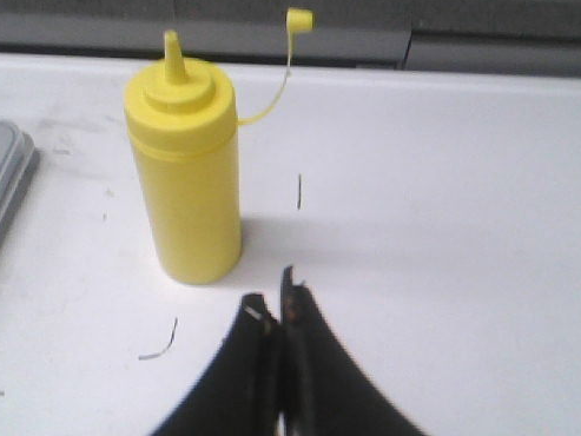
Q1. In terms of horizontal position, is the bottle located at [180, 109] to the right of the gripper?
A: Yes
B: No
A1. B

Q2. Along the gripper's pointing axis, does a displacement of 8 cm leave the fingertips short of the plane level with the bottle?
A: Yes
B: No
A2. A

